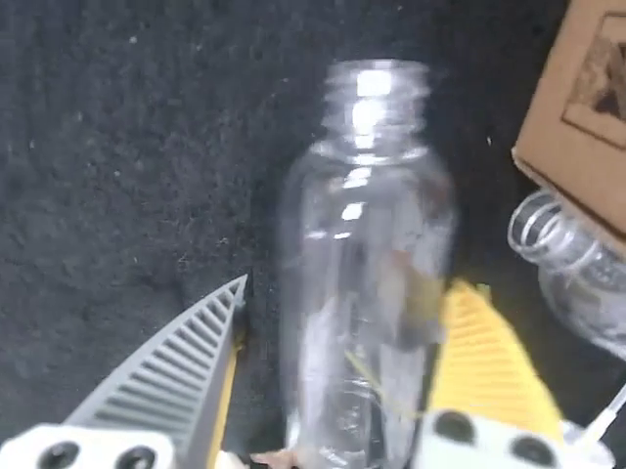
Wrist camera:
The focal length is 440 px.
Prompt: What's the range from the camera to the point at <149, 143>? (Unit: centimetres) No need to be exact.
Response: approximately 12 centimetres

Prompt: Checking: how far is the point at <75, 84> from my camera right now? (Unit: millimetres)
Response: approximately 113 millimetres

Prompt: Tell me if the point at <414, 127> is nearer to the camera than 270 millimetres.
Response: yep

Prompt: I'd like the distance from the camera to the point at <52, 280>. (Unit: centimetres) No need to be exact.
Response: approximately 14 centimetres

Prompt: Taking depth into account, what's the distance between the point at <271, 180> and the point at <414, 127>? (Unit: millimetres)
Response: approximately 41 millimetres

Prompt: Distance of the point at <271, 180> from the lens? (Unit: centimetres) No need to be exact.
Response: approximately 13 centimetres

